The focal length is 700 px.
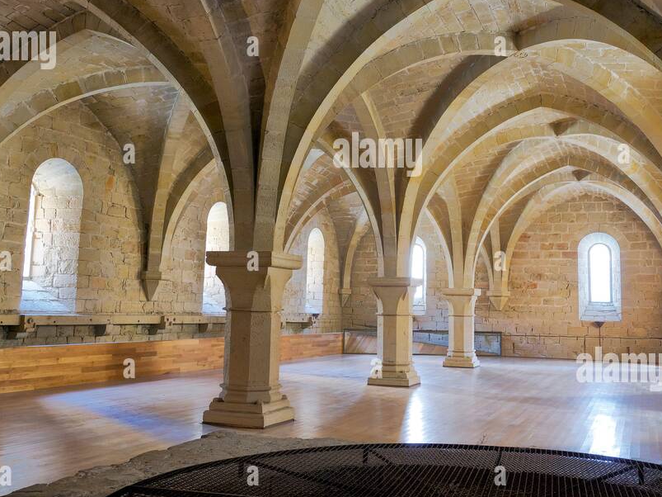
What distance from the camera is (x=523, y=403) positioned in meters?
8.12

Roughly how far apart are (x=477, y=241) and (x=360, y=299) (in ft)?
19.6

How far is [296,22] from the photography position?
5.70 meters

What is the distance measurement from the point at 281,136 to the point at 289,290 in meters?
10.7

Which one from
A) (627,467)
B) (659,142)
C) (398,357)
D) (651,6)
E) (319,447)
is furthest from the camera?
(398,357)

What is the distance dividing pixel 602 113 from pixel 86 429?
722 centimetres

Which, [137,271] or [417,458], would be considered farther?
[137,271]

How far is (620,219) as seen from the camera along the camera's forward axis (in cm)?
1629

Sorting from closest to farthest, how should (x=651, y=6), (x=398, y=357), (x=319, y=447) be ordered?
1. (x=319, y=447)
2. (x=651, y=6)
3. (x=398, y=357)

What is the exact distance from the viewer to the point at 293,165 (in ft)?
21.8

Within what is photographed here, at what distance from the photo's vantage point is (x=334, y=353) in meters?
16.6

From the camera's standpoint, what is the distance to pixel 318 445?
3563mm

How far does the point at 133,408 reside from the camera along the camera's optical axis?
7.51 meters

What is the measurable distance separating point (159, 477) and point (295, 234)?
13.0m

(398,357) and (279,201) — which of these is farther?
(398,357)

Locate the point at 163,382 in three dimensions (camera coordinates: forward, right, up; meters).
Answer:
(10.11, -2.30, -1.84)

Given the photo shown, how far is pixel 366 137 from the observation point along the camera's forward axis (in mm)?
9454

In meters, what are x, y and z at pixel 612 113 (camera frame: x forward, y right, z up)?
(9.12, 3.77, 1.80)

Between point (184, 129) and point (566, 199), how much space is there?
9.95m

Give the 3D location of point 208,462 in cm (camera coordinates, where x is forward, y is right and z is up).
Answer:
(288, -48, -84)

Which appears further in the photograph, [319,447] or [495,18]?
[495,18]

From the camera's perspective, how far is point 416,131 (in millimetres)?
9149

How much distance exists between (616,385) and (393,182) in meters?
4.36
